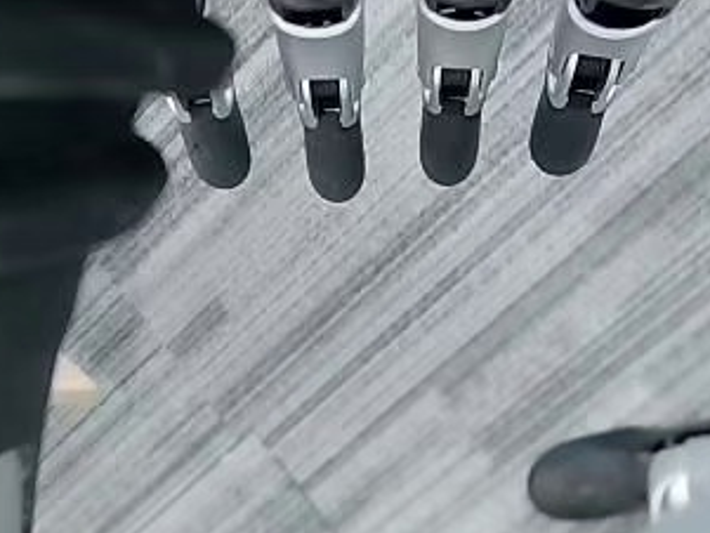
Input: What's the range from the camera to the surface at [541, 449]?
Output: I'd say 60.0 cm.
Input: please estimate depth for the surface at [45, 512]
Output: The camera is 70.1 cm from the surface at [45, 512].
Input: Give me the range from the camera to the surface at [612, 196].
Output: Its depth is about 60.6 cm.
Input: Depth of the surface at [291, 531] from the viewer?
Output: I'd say 64.0 cm.
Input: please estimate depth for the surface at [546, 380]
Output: Looks like 60.4 cm.
